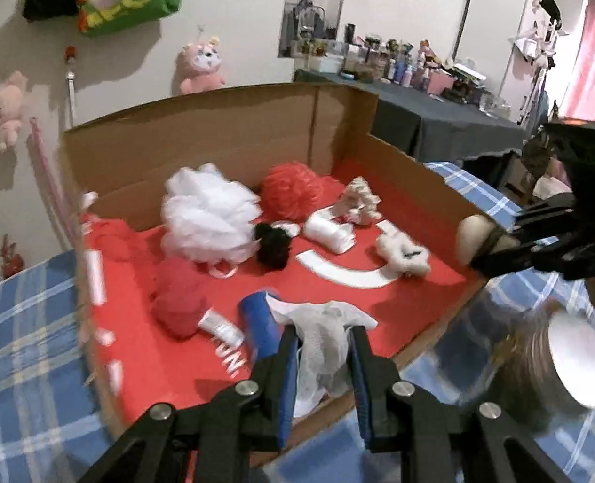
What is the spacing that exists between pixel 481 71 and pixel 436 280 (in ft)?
6.23

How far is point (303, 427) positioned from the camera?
0.14 metres

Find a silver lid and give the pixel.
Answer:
(573, 373)

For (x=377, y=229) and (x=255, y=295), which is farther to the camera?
(x=377, y=229)

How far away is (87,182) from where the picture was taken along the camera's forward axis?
0.22m

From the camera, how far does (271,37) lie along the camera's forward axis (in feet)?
3.15

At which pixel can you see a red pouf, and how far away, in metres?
(293, 190), 0.298 metres

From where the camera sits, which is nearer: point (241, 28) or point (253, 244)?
point (253, 244)

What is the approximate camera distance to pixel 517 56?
3.655 feet

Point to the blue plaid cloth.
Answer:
(3,359)

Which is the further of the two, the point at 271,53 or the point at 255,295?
the point at 271,53

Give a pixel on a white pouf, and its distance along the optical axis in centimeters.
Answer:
(210, 220), 23.9 centimeters

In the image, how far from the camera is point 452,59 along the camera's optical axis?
1.50 metres

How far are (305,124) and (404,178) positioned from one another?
14.2cm

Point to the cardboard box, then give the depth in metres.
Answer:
(210, 138), 0.281 metres

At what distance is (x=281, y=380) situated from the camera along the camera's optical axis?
0.271 feet

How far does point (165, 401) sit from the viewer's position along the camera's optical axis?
15.1 cm

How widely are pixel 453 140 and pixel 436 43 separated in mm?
1106

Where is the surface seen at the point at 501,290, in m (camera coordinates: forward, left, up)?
(0.274, -0.239, -0.054)

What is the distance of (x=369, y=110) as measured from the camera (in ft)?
1.15

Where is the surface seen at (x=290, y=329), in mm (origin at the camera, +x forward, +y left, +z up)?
(113, 3, -35)

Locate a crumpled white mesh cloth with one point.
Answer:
(326, 345)

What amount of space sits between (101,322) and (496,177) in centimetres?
193.9
